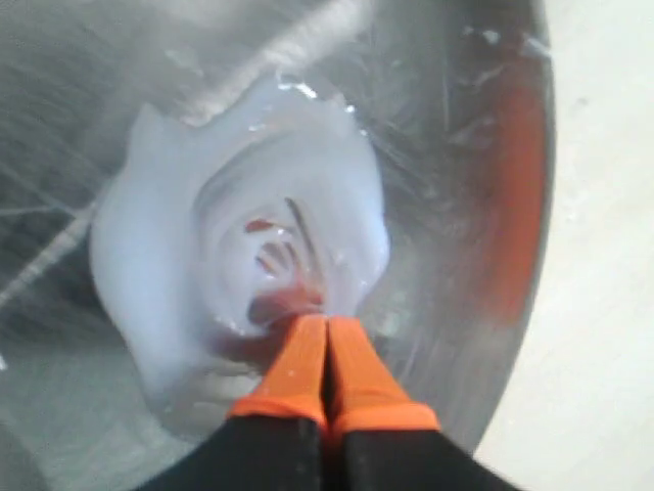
### Which one's further back, point (32, 254) or point (385, 201)?
[A] point (385, 201) [B] point (32, 254)
[A] point (385, 201)

### which is deeper point (31, 264) or point (357, 181)
[A] point (357, 181) [B] point (31, 264)
[A] point (357, 181)

### Need depth of point (609, 407) from the camera.
[A] 87 mm [B] 186 mm [C] 40 mm [D] 398 mm
[B] 186 mm

### how far is it point (618, 280) to point (31, 264)
[A] 157 mm [B] 100 mm
[A] 157 mm

### depth check: point (363, 139) vs point (618, 280), which is farther
[A] point (618, 280) [B] point (363, 139)
[A] point (618, 280)

### Quick check: how far is point (32, 254) from point (363, 139)?
[A] 39 mm [B] 156 mm [C] 62 mm [D] 98 mm
[C] 62 mm

### In the actual world, point (609, 407) is how far from point (385, 201)?
[A] 412 mm [B] 709 mm [C] 240 mm [D] 139 mm
[D] 139 mm

